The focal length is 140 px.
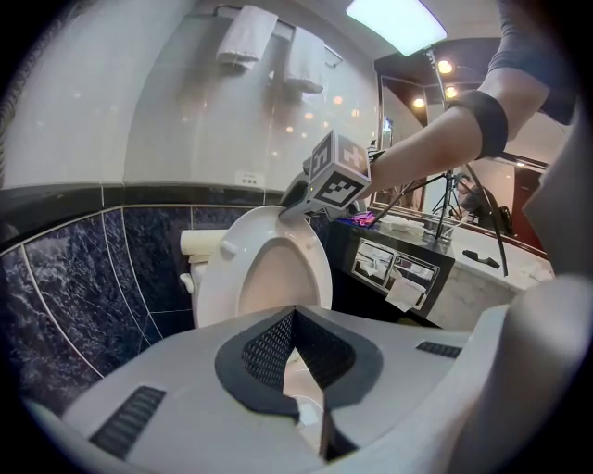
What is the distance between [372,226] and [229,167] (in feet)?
1.877

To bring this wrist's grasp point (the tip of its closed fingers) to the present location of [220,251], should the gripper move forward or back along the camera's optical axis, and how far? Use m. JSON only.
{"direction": "forward", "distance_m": 0.151}

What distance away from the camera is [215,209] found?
0.410 meters

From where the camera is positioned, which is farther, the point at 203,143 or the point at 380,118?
the point at 380,118

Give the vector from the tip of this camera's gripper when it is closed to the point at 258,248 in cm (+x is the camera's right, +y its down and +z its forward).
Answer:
(-7.9, -2.7, 16.7)

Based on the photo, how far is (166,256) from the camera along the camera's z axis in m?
0.361

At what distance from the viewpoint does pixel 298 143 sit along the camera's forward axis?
1.596ft

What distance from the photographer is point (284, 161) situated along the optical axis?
18.95 inches

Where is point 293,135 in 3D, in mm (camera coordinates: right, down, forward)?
(-1, -377, 464)

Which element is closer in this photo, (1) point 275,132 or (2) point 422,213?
(1) point 275,132

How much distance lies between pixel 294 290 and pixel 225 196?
0.353m

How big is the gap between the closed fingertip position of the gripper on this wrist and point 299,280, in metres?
0.264

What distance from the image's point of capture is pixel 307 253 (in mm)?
343

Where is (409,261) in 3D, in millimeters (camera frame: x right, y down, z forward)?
(384, 87, 385)

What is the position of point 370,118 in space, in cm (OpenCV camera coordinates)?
(46.6, -71.5, 64.1)

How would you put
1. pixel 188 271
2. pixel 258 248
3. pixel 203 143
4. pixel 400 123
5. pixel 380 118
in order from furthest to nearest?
pixel 400 123, pixel 380 118, pixel 188 271, pixel 203 143, pixel 258 248

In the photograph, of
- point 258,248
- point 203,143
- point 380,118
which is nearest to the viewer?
point 258,248

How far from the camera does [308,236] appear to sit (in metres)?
0.353

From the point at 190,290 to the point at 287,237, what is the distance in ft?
0.954

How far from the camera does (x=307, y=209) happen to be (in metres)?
0.259

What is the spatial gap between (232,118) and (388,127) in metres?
1.417

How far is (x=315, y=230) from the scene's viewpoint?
2.156ft

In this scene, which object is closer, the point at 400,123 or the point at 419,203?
the point at 419,203

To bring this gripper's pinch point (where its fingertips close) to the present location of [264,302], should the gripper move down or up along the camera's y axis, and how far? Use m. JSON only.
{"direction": "down", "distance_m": 0.115}

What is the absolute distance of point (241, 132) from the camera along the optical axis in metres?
0.375

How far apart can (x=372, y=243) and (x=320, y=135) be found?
19.67 inches

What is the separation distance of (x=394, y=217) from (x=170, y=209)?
1.008 metres
